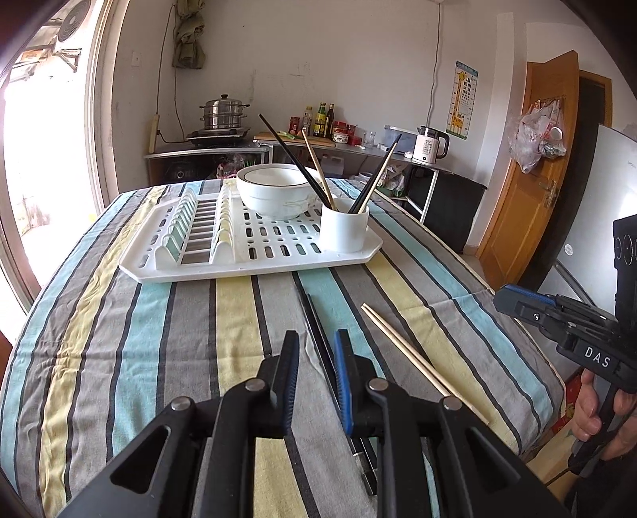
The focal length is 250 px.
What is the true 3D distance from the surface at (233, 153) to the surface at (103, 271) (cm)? About 116.9cm.
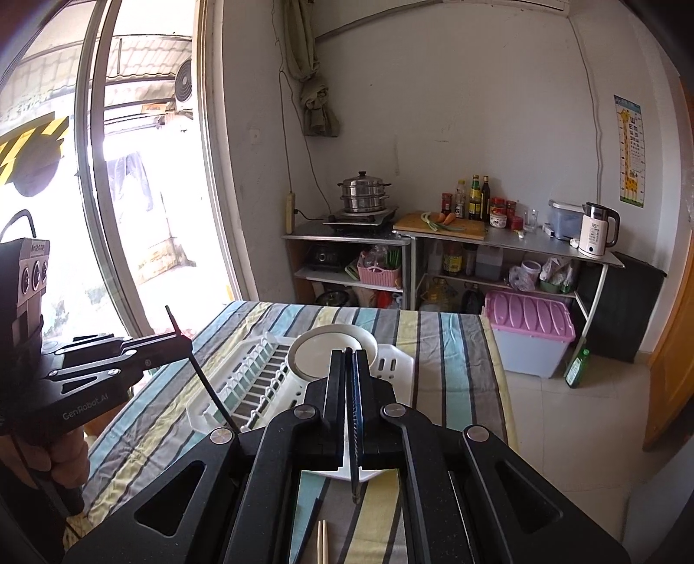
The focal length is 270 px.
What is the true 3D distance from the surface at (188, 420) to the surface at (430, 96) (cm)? About 178.8cm.
